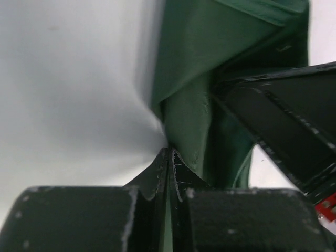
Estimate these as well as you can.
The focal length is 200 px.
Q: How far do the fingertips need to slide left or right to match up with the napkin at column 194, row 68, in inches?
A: Should be 0.7 inches to the right.
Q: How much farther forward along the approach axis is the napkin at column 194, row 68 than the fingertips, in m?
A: 0.023 metres or so.
